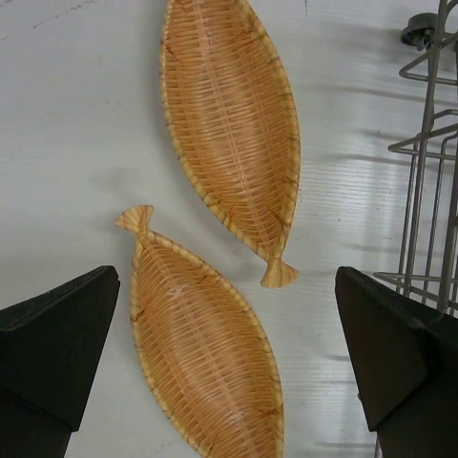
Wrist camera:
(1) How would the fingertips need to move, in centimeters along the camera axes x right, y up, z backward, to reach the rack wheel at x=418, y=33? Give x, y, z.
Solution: (15.8, 19.2, -17.5)
